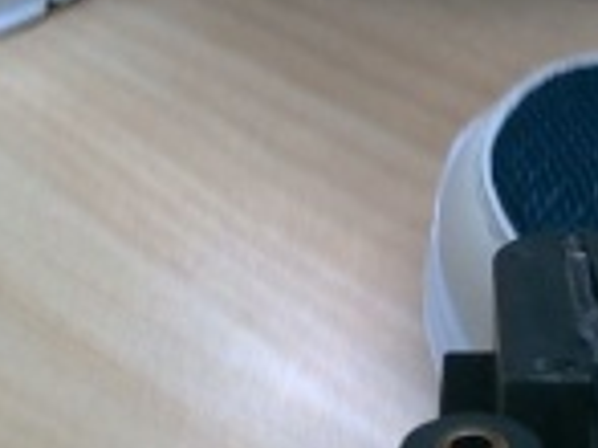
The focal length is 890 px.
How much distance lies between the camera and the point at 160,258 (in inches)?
7.64

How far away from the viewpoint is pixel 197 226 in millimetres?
198

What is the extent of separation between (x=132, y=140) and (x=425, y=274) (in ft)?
0.276

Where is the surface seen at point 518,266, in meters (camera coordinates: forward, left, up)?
(0.096, -0.024, -0.005)

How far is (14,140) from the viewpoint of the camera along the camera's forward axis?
0.230 metres

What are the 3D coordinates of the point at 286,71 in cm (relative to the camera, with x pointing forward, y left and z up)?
(22.5, 0.2, 3.8)

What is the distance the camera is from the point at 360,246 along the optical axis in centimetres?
18.3

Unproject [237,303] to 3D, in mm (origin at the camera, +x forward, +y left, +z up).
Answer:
(182, 11, -16)

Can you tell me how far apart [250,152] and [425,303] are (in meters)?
0.062

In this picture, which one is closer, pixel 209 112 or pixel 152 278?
pixel 152 278

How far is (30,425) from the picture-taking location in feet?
0.573

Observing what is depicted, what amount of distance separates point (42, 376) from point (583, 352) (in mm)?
129

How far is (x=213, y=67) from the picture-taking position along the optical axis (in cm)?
23.2

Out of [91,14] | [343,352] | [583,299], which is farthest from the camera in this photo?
[91,14]

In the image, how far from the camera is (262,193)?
19.9 cm

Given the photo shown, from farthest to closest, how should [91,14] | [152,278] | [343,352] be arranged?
[91,14], [152,278], [343,352]

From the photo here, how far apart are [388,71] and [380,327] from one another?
7.4 centimetres

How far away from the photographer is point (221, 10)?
24.7cm

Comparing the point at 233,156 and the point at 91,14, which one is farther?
the point at 91,14

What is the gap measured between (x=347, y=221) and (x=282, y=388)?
0.132 ft

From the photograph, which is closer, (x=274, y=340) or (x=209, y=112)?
(x=274, y=340)

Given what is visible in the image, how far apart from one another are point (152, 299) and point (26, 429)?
3.3 centimetres

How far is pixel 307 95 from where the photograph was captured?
218mm
